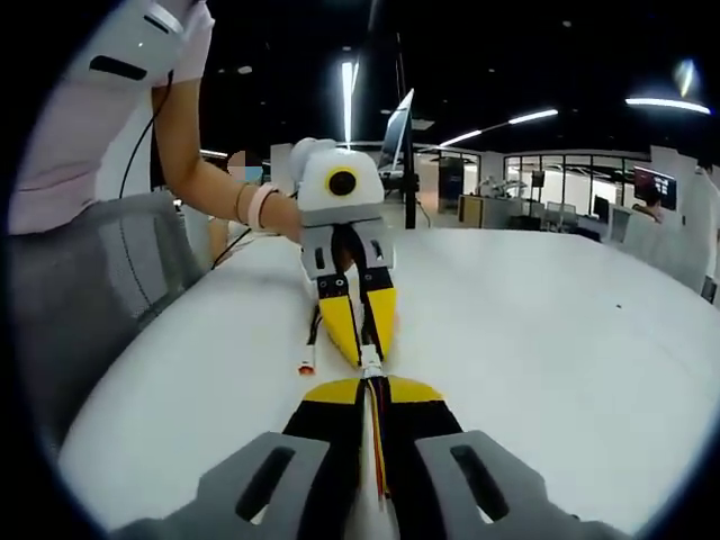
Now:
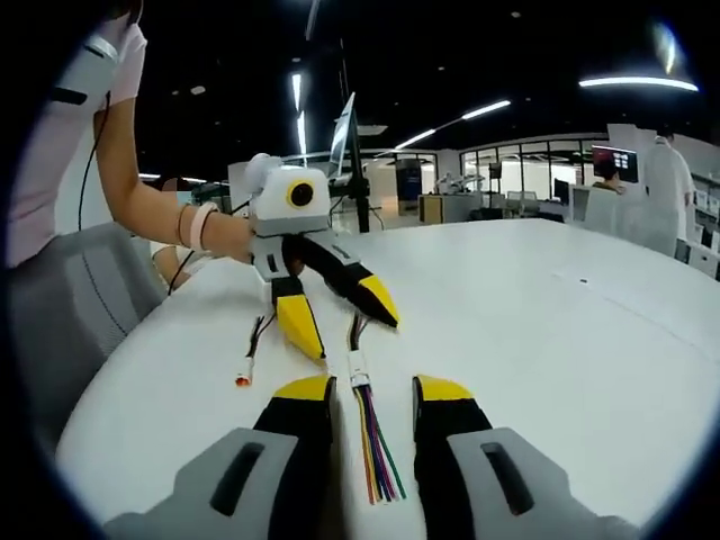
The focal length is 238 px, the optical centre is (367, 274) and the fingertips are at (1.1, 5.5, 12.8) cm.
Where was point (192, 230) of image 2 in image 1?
[251, 208]
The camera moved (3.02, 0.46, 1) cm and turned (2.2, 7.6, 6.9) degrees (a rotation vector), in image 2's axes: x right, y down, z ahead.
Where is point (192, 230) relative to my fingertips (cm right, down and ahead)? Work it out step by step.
Match in image 1: (251, 208)
Lens distortion: too large to triangulate
Estimated depth ≈ 21.8 cm
Right of the camera ≈ -20.3 cm
Down from the camera ≈ -5.1 cm
Offset = (right, down, depth) − fingertips = (-20.3, -5.1, 21.8) − (1.1, 5.5, 12.8) = (-21.4, -10.6, 9.0) cm
Would the fingertips close on that exact spot? no
